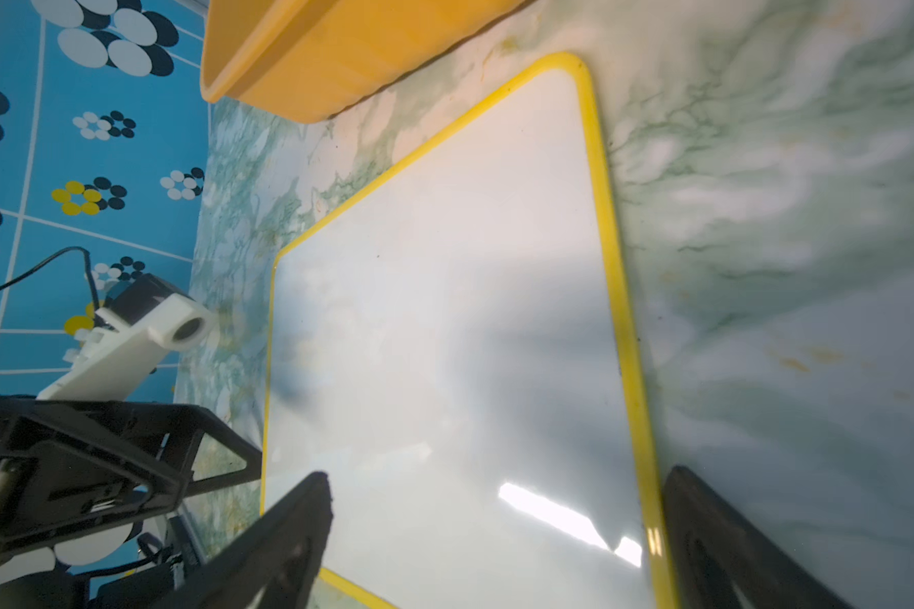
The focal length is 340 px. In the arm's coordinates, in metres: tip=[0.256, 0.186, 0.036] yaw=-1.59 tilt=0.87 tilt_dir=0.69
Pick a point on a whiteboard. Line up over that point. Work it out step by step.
Whiteboard: at (445, 390)
Where the gripper would land: (541, 464)
Error right in the picture ≈ -0.046 m
Error up in the picture ≈ 0.020 m
Picture right, in the arm's axes = (cos(yaw), sin(yaw)) = (cos(-1.59), sin(-1.59)) = (-0.019, -1.000)
Picture up, in the arm's axes = (-sin(yaw), cos(yaw)) = (1.000, -0.019)
Move = error right · picture right + error up · picture up = -0.046 · (-0.019, -1.000) + 0.020 · (1.000, -0.019) = (0.021, 0.046) m
Target = tip + move = (0.256, 0.186) + (0.021, 0.046) = (0.277, 0.232) m
Distance to move = √(0.021² + 0.046²) = 0.051 m
Lined up already (within 0.02 m)? 0.051 ≥ 0.02, so no
